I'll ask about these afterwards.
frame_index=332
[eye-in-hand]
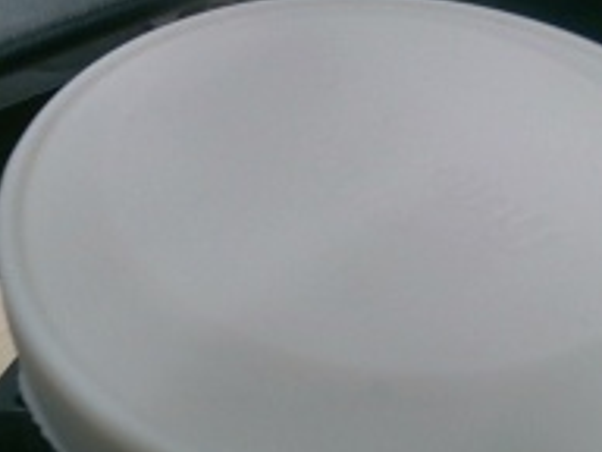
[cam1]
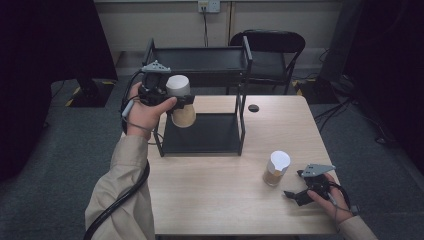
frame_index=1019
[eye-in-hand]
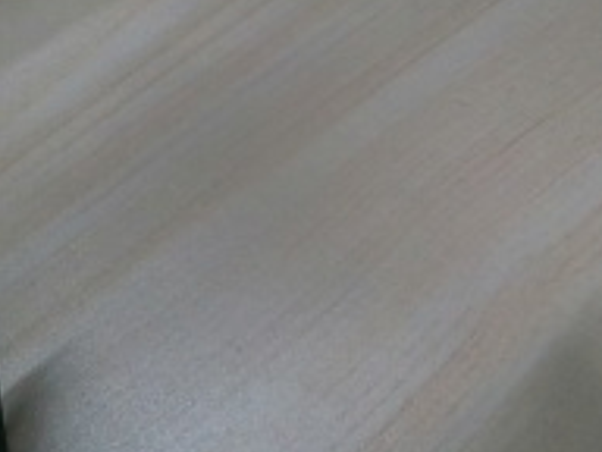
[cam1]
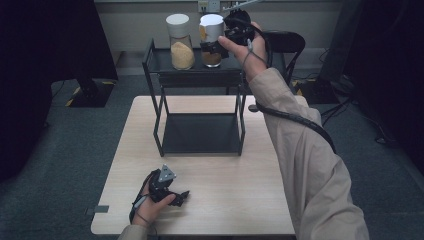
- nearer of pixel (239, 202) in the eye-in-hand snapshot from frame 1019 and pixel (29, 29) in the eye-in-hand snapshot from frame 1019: Pixel (239, 202) in the eye-in-hand snapshot from frame 1019.
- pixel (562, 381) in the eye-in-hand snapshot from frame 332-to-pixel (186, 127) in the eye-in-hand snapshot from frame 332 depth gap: 22 mm.
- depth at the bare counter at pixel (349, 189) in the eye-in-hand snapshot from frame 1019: 155 mm.
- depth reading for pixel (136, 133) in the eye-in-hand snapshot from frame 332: 85 mm.
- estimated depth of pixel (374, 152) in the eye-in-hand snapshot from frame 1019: 161 mm.
